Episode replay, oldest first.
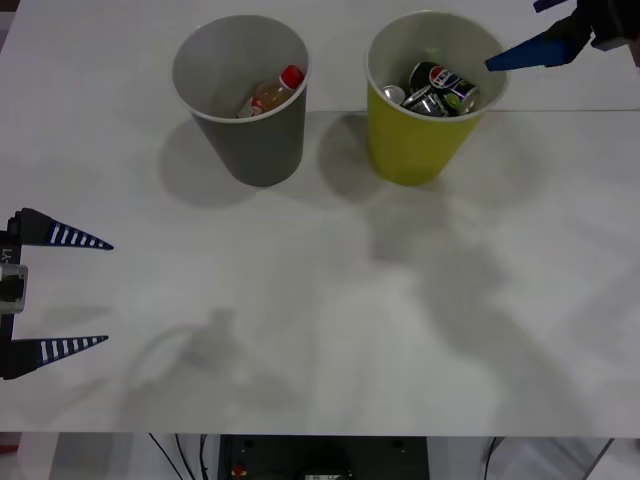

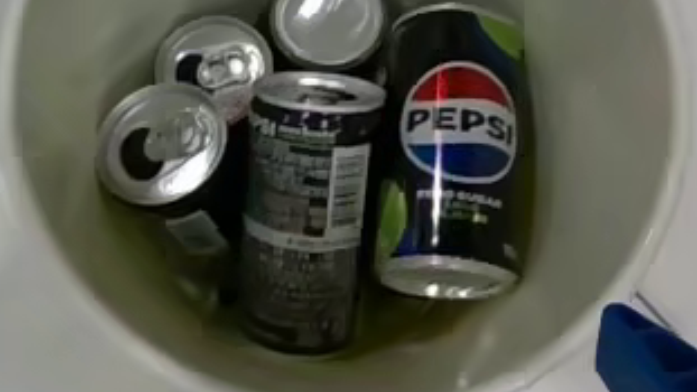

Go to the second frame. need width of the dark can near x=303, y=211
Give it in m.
0.046
